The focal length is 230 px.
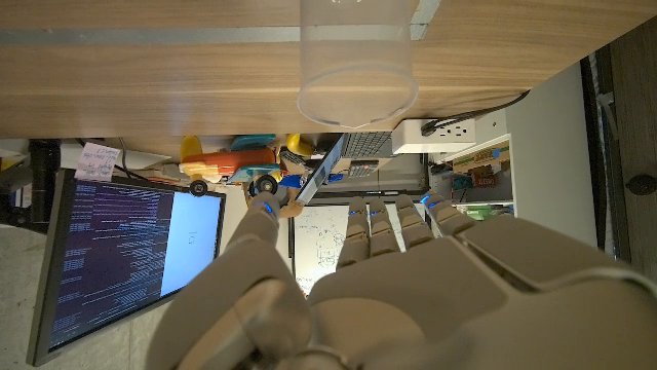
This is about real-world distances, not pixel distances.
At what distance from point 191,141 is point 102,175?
0.703ft

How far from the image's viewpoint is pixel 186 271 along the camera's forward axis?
870mm

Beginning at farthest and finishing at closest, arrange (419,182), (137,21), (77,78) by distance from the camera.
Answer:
(419,182), (77,78), (137,21)

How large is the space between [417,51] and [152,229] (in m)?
0.822

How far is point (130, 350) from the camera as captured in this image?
137.8 cm

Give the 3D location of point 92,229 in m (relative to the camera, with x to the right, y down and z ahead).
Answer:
(-0.558, 0.072, 0.536)

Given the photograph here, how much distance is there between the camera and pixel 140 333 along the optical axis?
1.453 m

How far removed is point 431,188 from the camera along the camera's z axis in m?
2.120

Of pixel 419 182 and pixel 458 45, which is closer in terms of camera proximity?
pixel 458 45

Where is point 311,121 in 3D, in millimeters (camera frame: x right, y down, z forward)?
(-33, -127, 423)

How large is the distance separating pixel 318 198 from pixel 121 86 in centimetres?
175.1

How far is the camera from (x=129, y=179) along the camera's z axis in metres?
0.615

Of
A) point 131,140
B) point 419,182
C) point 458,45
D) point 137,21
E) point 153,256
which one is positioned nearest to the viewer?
point 137,21

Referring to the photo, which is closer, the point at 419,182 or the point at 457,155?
the point at 457,155

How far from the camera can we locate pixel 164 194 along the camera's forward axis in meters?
0.735

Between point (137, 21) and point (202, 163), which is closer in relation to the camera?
point (137, 21)

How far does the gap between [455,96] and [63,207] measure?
2.546 feet

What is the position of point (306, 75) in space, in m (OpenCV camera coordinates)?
(-0.013, -0.062, 0.128)

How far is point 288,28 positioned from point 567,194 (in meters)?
1.702

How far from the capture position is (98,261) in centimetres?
55.3

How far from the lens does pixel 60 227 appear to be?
47.5cm

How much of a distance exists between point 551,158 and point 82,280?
1.974 m

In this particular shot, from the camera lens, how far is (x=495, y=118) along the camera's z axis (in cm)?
130.5
